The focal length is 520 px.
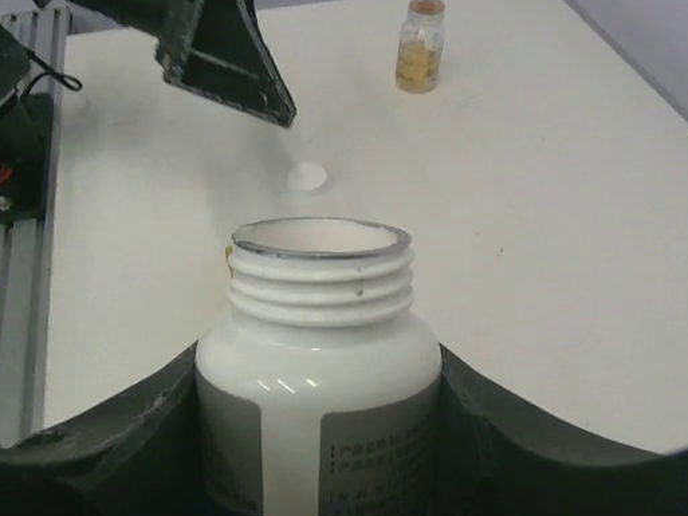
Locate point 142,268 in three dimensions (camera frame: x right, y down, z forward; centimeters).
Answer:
(-18.3, 1.0, 46.6)

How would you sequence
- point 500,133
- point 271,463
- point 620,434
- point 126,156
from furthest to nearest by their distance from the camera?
point 500,133 → point 126,156 → point 620,434 → point 271,463

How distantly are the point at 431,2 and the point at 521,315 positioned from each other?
355mm

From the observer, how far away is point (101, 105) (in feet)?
1.99

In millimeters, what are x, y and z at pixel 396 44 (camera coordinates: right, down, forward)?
(68, -278, 696)

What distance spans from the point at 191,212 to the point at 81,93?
0.829 ft

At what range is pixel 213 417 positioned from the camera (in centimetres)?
9.3

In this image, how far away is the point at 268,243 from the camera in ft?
0.34

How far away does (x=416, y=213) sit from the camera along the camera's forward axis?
516 millimetres

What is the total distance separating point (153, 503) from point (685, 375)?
0.46 meters

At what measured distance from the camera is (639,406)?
0.40 meters

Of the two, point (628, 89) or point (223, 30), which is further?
point (628, 89)

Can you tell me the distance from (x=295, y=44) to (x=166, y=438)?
2.241ft

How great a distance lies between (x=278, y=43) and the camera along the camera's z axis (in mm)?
694

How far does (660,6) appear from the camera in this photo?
2.207 ft

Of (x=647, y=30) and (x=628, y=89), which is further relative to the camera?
(x=647, y=30)

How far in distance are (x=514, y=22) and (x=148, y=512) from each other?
0.80 metres

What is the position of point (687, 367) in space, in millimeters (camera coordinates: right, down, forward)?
(276, 89, 423)

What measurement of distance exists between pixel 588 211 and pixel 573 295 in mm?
109

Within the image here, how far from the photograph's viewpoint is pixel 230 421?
90 millimetres

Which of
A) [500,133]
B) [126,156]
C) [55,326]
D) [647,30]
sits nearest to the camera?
[55,326]

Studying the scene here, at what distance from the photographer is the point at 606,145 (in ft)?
1.93

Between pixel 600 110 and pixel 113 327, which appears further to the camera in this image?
pixel 600 110
